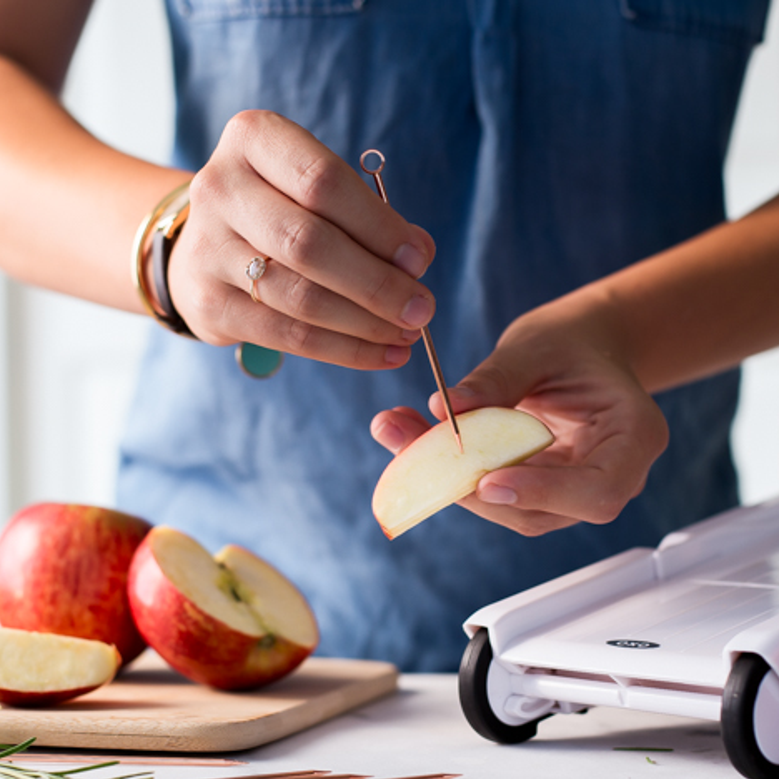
(1) Which is closer to the camera if you compare the gold bangle bracelet at (162,240) and the black rubber foot at (744,728)?
Solution: the black rubber foot
(2) Tell me how far into the scene the spot at pixel (385,258) sits, measured from the camera.
Solution: 67.0 cm
(3) Please tell me the depth of the spot at pixel (460,423) as seen from the camera.
Solution: 69.6 cm
(4) In three-dimensional space, how far apart are the black rubber foot at (744,728) and the gold bangle bracelet at (162,240)?
Solution: 30.6 cm
